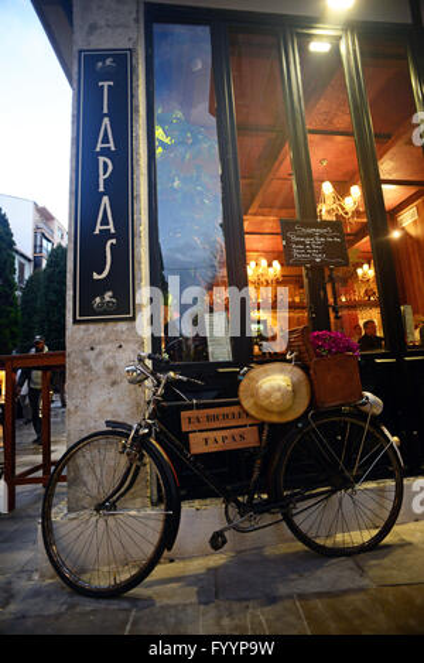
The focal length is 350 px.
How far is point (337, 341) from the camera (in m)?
2.783
